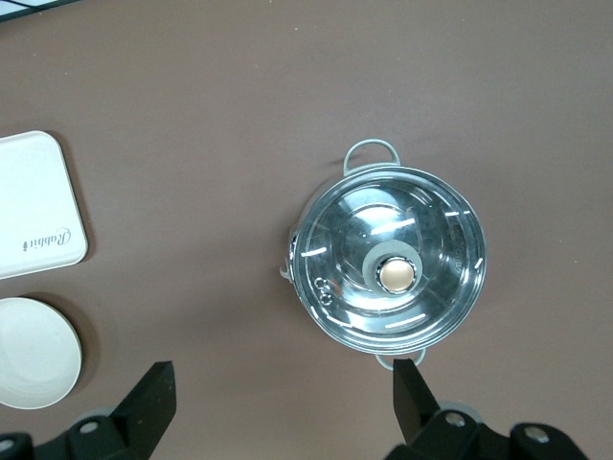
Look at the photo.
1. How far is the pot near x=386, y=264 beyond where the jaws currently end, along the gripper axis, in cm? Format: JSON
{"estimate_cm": 24.8}
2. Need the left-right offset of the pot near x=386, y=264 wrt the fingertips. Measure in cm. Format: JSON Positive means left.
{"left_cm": -9.9}
